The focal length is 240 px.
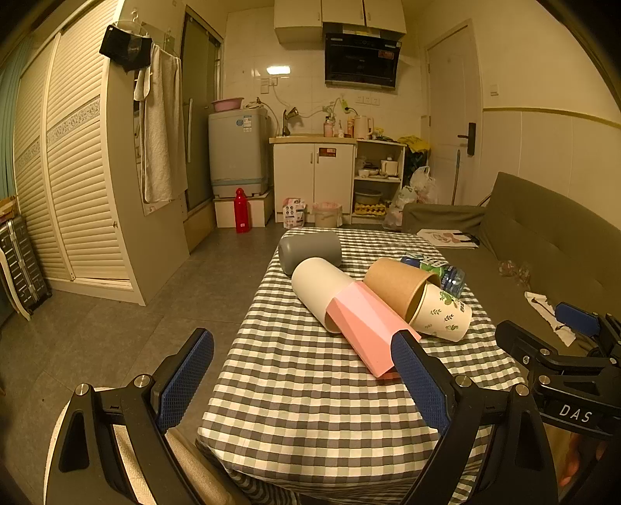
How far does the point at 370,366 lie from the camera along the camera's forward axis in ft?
0.73

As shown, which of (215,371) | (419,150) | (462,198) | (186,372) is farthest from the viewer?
(419,150)

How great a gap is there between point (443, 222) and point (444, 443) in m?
1.44

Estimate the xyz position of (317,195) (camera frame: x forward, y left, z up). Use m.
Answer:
(2.117, -0.147, 0.641)

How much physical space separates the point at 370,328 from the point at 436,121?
242.2 cm

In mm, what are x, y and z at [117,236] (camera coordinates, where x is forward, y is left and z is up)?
(922, 915, 146)

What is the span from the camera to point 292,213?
207.4cm

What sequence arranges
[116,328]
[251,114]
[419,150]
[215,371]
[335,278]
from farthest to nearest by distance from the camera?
[419,150] → [251,114] → [116,328] → [215,371] → [335,278]

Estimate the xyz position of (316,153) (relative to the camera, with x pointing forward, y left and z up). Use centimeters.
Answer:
(193.4, -13.4, 98.8)

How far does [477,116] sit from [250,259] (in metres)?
1.99

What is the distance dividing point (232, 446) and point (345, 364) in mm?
157

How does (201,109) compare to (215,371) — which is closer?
(215,371)

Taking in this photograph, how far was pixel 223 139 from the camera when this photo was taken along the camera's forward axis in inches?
70.13

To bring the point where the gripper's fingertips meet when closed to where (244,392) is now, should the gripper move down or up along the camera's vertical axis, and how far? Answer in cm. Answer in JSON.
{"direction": "down", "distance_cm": 10.0}

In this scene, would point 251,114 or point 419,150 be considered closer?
point 251,114

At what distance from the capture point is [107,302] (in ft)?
3.66

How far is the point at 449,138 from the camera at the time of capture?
1570mm

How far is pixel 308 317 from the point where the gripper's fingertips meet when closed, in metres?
0.21

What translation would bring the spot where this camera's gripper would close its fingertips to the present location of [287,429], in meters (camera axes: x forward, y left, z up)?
(0.057, 0.013, -0.120)

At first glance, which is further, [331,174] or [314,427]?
[331,174]

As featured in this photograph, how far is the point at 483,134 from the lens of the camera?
1106mm

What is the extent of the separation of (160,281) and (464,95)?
258.8cm

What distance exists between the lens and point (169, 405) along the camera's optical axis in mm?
63

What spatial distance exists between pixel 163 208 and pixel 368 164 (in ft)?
6.12

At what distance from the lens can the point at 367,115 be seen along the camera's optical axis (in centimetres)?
205.5

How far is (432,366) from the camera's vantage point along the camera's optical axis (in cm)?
7.6

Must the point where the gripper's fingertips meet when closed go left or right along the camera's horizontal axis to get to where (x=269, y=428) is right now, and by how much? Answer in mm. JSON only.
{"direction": "left", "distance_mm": 31}
